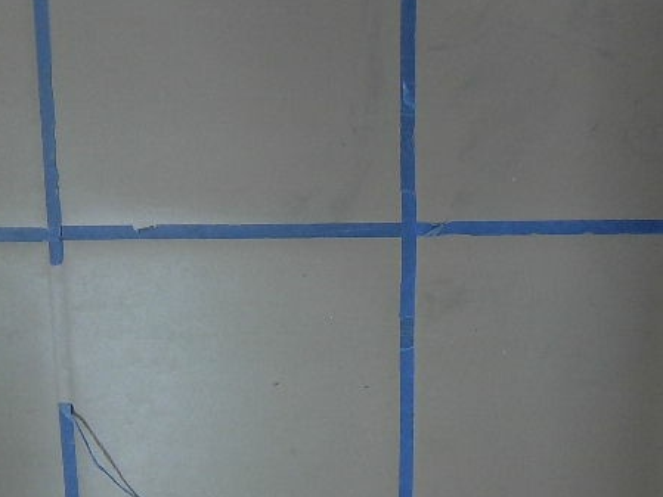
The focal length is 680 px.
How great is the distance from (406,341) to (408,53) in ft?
0.646

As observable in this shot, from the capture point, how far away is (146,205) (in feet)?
1.567

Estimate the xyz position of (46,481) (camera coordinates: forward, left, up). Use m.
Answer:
(0.501, 0.212, -0.173)

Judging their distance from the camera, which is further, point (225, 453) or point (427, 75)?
point (225, 453)

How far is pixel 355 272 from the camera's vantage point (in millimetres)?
478

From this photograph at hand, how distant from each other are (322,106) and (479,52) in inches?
4.33

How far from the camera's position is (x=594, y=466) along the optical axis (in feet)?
1.597

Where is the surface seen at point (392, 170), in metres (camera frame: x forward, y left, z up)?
(0.469, -0.041, 0.053)

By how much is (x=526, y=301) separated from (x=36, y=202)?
34.9cm

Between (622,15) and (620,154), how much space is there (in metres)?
0.090

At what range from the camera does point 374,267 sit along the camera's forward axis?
0.477 metres

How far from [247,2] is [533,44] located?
192mm

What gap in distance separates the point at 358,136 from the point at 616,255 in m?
0.197

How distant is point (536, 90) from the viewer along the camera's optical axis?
0.461m

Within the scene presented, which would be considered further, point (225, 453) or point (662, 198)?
point (225, 453)

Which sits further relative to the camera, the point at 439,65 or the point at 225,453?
the point at 225,453

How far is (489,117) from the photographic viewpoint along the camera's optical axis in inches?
18.25

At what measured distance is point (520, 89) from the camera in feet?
1.512

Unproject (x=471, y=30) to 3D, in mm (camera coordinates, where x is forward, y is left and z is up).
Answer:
(458, -93, 144)

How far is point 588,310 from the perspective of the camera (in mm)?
475

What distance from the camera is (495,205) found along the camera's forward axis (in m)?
0.470
